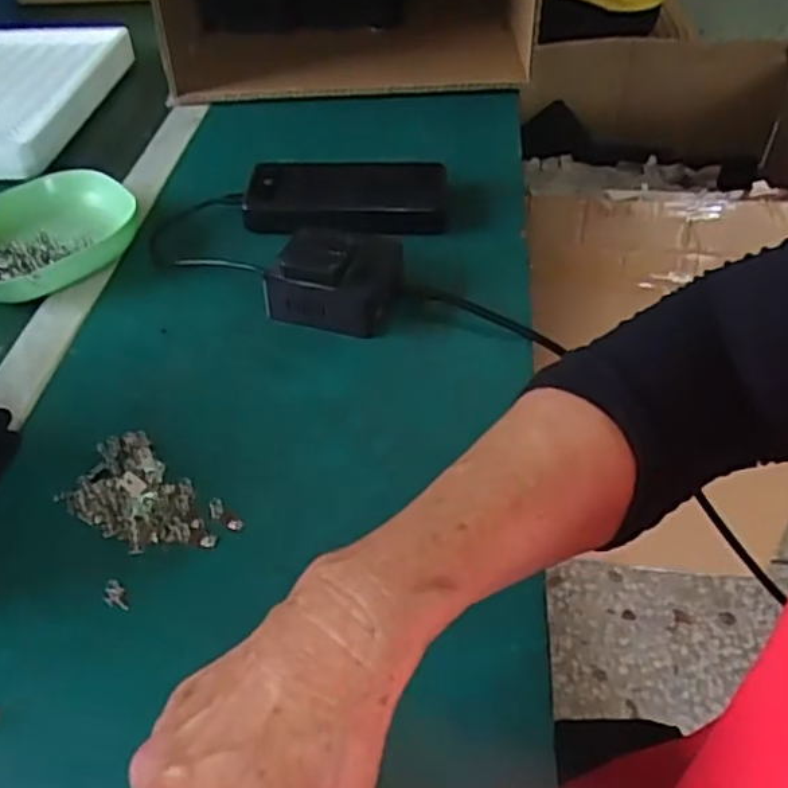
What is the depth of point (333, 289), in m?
0.526
